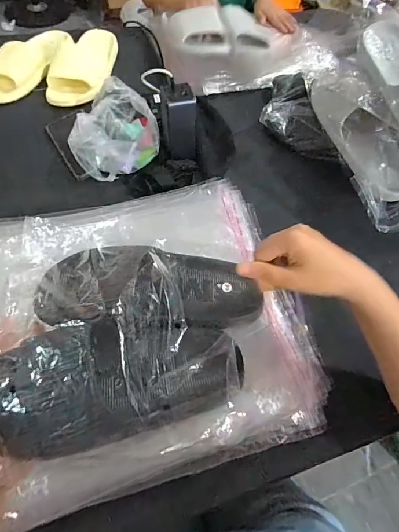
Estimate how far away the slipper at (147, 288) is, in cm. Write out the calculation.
Edges: (35, 294), (263, 295)
True size across the view ≈ 27.4 cm
Size in the image = √((263 − 35)² + (295 − 294)²) = 228 px
Focal length ≈ 350 px
Distance = focal length × true size ÷ size in the image = 350 × 27.4 ÷ 228 = 42.1 cm
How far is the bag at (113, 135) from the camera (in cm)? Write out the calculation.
Edges: (145, 99), (84, 171)
True size across the view ≈ 15.9 cm
Size in the image = √((145 − 84)² + (171 − 99)²) = 94 px
Distance = focal length × true size ÷ size in the image = 350 × 15.9 ÷ 94 = 59.2 cm
